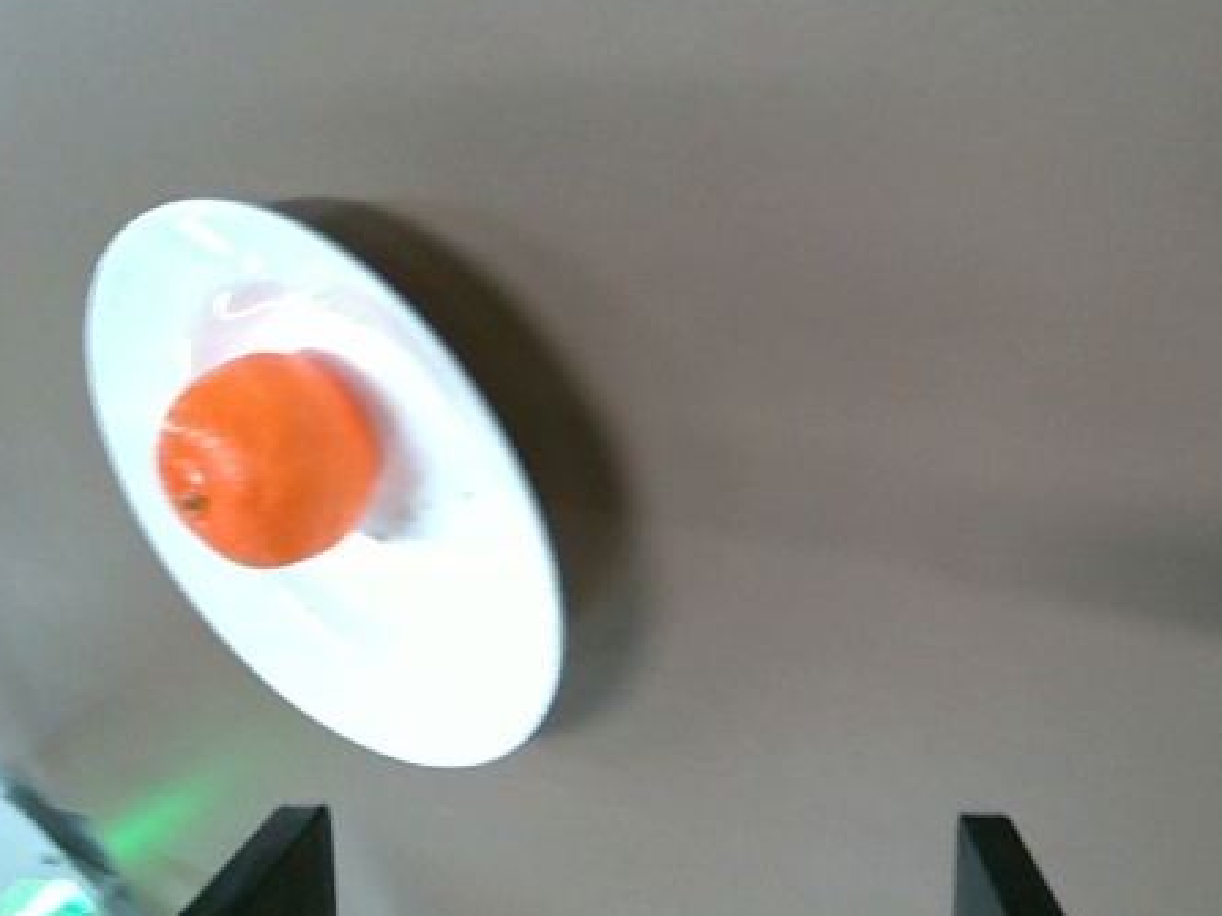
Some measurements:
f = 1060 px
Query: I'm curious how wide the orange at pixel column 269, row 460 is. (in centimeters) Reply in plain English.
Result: Side to side, the width of the orange at pixel column 269, row 460 is about 6.5 centimeters.
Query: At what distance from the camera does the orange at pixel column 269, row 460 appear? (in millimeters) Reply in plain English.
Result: The orange at pixel column 269, row 460 lies at roughly 329 millimeters from the camera.
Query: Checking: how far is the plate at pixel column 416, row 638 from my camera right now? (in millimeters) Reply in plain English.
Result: From the lens, the plate at pixel column 416, row 638 is about 389 millimeters away.
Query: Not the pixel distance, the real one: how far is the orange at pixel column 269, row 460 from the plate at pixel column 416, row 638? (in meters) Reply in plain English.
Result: The actual distance between the orange at pixel column 269, row 460 and the plate at pixel column 416, row 638 is close to 0.094 meters.
